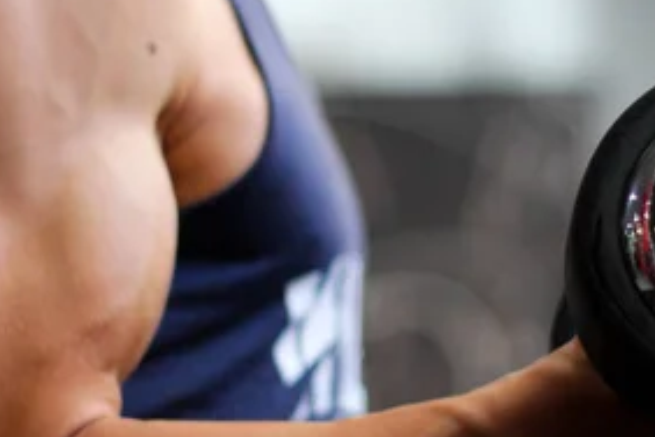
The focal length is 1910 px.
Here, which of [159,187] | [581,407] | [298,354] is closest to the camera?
[581,407]

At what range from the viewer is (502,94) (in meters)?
3.99

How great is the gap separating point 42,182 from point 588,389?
0.22m

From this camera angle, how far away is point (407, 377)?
3.84 m

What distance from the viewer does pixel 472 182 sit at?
393cm

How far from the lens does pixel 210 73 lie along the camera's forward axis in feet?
2.67

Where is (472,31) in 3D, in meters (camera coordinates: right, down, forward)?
(0.31, -0.40, 4.06)

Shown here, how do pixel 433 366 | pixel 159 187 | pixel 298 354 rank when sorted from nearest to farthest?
pixel 159 187 → pixel 298 354 → pixel 433 366

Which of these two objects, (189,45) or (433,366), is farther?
(433,366)

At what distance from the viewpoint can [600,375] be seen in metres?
0.60

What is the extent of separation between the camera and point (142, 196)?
0.72 metres

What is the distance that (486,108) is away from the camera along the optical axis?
157 inches

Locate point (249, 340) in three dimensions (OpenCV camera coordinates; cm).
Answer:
(-3, 5, 86)

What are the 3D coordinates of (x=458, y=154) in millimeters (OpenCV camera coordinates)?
(271, -132, 3949)

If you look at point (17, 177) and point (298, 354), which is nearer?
point (17, 177)

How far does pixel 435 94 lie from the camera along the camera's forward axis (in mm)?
3997

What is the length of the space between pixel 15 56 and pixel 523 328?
3204 mm

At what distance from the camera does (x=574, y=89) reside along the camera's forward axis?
3995 millimetres

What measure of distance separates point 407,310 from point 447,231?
18 cm

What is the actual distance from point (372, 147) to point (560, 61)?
1.46ft

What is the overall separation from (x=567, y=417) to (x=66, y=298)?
7.3 inches

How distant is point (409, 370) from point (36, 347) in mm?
3194
